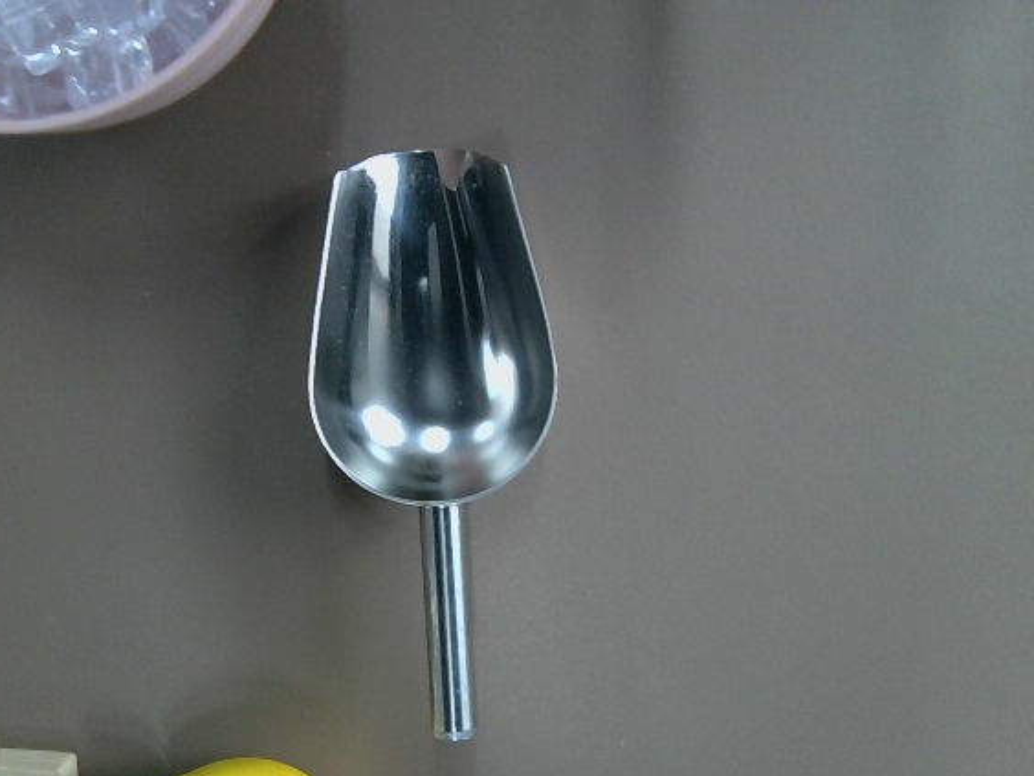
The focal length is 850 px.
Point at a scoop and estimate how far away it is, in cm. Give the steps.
Pixel: (433, 371)
Endpoints: (431, 151), (431, 714)
Apparent size = 714 - 151 = 563 px
Physical size: about 23.3 cm
Depth = focal length * physical size / apparent size = 850 * 23.3 / 563 = 35.2 cm
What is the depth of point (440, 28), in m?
0.354
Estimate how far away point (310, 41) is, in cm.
35.7
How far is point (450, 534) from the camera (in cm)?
34.4
